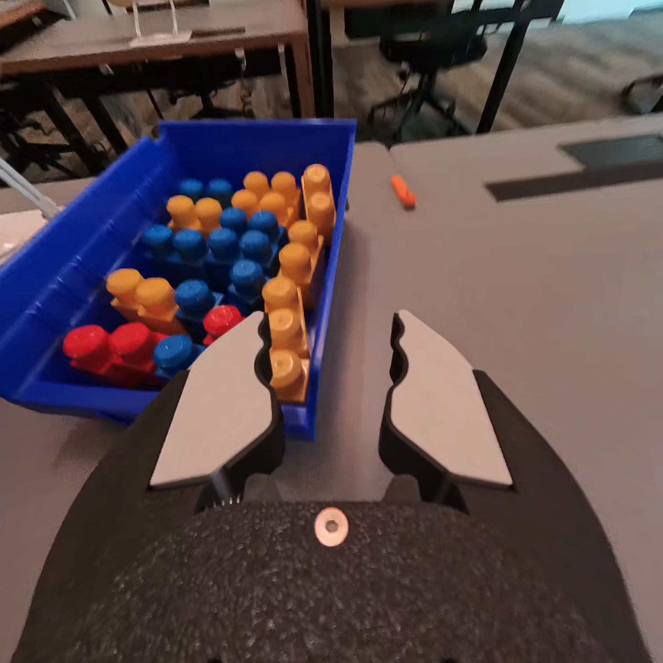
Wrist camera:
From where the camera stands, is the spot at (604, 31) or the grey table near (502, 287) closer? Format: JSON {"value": "grey table near (502, 287)"}
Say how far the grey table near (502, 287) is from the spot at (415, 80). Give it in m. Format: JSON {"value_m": 3.3}
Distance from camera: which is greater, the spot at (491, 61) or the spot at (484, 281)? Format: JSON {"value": "spot at (491, 61)"}
